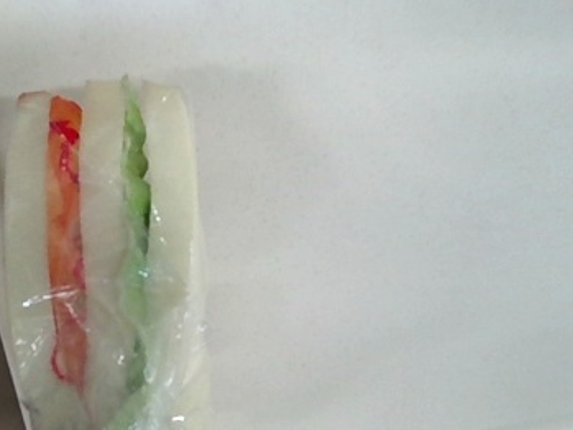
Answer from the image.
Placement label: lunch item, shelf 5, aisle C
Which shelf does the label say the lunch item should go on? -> Shelf 5
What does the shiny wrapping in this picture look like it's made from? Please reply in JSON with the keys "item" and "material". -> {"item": "wrapping", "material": "clear plastic"}
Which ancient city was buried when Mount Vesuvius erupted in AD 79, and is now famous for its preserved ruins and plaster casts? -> Pompeii
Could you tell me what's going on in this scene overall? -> A sandwich in clear wrapping sits at the left side of the view, with its layers facing the camera. It has pale bread with a reddish-orange filling and a green leafy-looking one. The rest of the view is a mostly bare, whitish surface.
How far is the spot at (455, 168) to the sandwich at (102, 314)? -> 17.4 cm
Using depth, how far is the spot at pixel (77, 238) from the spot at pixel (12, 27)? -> 10.2 cm
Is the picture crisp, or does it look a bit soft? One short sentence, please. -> The picture looks somewhat soft and grainy, without crisp fine detail.
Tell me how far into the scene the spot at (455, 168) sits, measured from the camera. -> 26.1 cm
